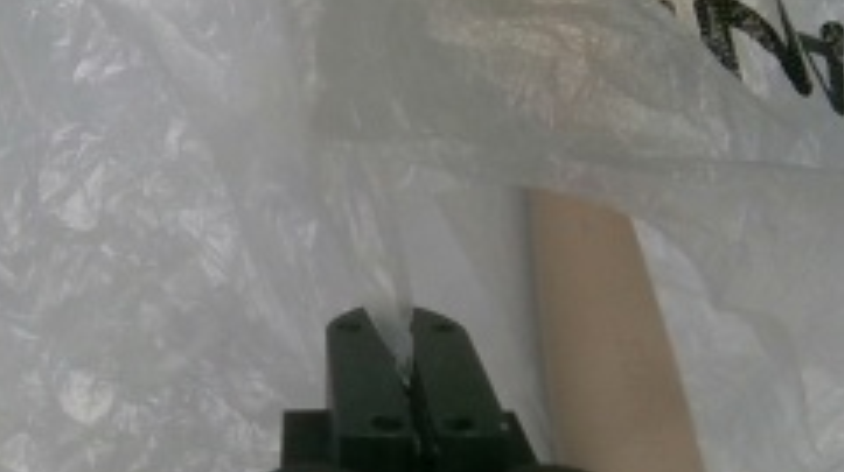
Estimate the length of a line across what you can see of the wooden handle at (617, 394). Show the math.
True span: about 2.2 cm
Opposite edges: (551, 411), (680, 379)
Apparent span = sqrt((680 - 551)^2 + (411 - 379)^2) = 133 px
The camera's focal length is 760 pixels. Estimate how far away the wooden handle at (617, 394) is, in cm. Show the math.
Distance = focal length * true span / apparent span = 760 * 2.2 / 133 = 12.6 cm
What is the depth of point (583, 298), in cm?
13.9
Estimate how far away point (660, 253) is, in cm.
16.1
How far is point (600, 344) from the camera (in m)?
0.131
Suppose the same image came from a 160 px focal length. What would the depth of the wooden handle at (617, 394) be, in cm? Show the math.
Distance = focal length * true span / apparent span = 160 * 2.2 / 133 = 2.6 cm
